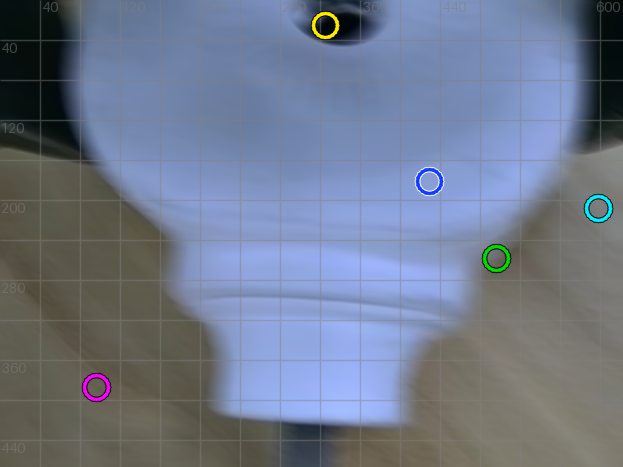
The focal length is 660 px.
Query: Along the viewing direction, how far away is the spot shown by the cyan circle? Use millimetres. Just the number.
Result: 100
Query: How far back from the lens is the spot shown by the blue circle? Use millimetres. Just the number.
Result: 67
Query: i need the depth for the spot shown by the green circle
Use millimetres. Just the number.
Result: 100
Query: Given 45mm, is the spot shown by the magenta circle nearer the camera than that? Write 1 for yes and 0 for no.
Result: 0
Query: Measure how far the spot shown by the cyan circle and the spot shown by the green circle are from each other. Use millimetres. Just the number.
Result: 19
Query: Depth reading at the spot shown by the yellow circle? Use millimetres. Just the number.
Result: 77
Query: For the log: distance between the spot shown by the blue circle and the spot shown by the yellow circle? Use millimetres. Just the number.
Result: 24
